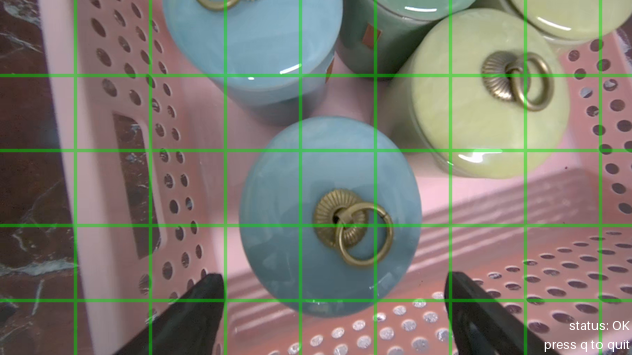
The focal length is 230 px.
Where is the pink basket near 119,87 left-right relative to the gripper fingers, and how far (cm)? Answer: Looks like 11.0 cm left.
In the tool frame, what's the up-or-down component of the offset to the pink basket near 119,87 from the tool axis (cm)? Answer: 6.1 cm up.
